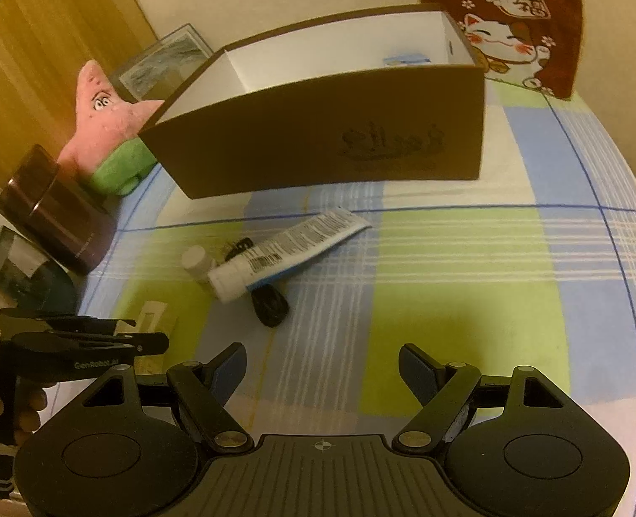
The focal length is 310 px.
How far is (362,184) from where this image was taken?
0.982ft

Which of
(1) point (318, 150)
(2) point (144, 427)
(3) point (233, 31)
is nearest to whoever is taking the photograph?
(2) point (144, 427)

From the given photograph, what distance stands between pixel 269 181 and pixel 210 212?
8.4 centimetres

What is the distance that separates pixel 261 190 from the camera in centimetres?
34.0

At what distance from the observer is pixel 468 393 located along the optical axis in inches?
2.84

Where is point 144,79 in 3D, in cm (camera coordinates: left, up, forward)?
(34.7, 36.3, 48.2)

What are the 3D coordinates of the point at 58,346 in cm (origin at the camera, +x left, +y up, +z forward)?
(15.6, -5.0, 13.4)

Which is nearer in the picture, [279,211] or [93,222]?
[279,211]

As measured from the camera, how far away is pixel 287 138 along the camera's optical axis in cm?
26.8

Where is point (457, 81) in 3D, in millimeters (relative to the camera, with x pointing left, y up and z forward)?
(-100, 130, 185)

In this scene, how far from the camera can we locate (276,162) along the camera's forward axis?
0.297 m

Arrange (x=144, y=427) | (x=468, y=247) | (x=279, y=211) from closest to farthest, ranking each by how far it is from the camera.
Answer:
(x=144, y=427) < (x=468, y=247) < (x=279, y=211)

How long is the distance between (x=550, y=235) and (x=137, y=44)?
0.797 meters

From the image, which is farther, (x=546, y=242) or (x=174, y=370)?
(x=546, y=242)

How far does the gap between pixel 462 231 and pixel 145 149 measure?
45.9cm

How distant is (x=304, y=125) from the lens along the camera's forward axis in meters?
0.252

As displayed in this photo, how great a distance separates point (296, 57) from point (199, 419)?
0.492 metres

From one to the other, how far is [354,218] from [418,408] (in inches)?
6.67

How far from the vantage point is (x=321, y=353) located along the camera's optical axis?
22.0 centimetres

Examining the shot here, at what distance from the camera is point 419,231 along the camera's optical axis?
253 millimetres

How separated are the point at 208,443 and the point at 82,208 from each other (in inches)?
17.02

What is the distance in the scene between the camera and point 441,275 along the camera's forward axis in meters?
0.226

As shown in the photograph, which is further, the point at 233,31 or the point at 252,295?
the point at 233,31
